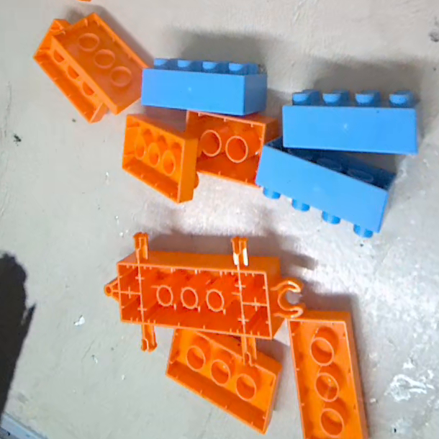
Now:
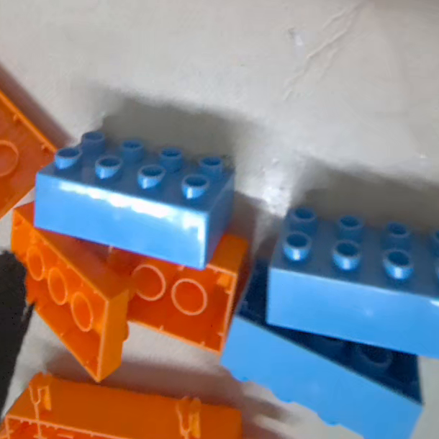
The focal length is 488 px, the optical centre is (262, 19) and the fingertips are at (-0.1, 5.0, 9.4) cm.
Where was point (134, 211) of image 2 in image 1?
[200, 81]
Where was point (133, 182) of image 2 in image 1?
[199, 66]
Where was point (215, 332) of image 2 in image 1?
[253, 170]
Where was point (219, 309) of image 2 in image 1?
[256, 153]
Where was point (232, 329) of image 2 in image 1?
[262, 157]
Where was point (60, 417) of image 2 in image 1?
[153, 259]
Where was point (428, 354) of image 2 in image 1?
[390, 159]
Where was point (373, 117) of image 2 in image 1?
[351, 22]
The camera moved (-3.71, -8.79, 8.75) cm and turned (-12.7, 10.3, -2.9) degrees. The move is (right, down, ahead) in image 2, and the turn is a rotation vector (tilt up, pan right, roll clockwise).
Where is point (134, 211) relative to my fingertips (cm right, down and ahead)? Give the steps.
Match in image 1: (200, 81)
Lens distortion: small
Corrected for the turn = (200, 81) rotated by (12.7, -10.3, 2.9) degrees = (107, -33)
Disparity in y = -33 - 211 = -244 px
Pixels from centre = -33 - 19 = -52 px
Depth = (focal length * move down - pixels from centre * move ahead) / disparity = (488 * (-8.79) - (-52) * 8.75) / (-244) = (-4289.52 - (-455)) / (-244) = -3834.52 / (-244) = 15.7 cm
Right of the camera ≈ -4.1 cm
Down from the camera ≈ 5.8 cm
From the fingertips = (right, down, depth) - fingertips = (-4.1, 5.8, 15.7) - (-0.1, 5.0, 9.4) = (-4.0, 0.8, 6.3) cm
Would closing now pinch that exact spot? no
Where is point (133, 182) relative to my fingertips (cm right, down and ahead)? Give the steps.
Match in image 1: (199, 66)
Lens distortion: small
Corrected for the turn = (199, 66) rotated by (12.7, -10.3, 2.9) degrees = (106, -49)
Disparity in y = -49 - 182 = -231 px
Pixels from centre = -49 - 19 = -68 px
Depth = (focal length * move down - pixels from centre * move ahead) / disparity = (488 * (-8.79) - (-68) * 8.75) / (-231) = (-4289.52 - (-595)) / (-231) = -3694.52 / (-231) = 16.0 cm
Right of the camera ≈ -4.2 cm
Down from the camera ≈ 5.0 cm
From the fingertips = (right, down, depth) - fingertips = (-4.2, 5.0, 16.0) - (-0.1, 5.0, 9.4) = (-4.1, 0.0, 6.6) cm
Would closing now pinch that exact spot? no
